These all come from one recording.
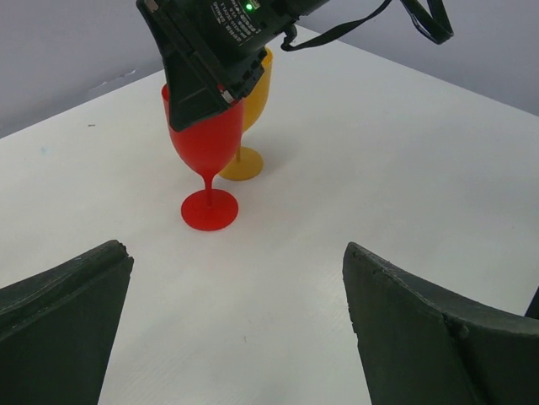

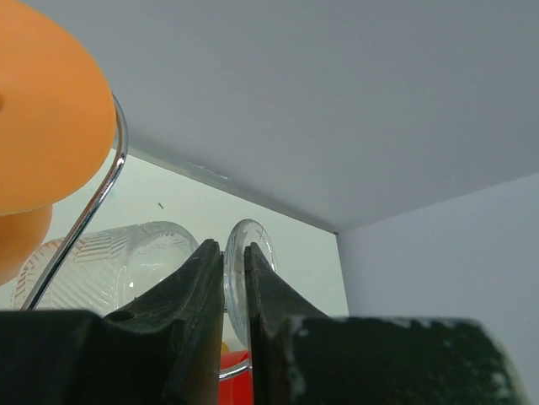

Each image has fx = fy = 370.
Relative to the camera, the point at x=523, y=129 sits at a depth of 65 cm.
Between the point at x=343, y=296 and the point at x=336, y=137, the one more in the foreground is the point at x=336, y=137.
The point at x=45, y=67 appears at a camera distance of 12 cm.
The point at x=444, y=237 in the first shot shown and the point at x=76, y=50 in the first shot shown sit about 65 cm from each other.
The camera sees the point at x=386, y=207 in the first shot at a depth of 50 cm.
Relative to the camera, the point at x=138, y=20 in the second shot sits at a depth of 39 cm.
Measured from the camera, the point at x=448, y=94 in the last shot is 55 cm away.
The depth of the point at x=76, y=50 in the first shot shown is 61 cm.
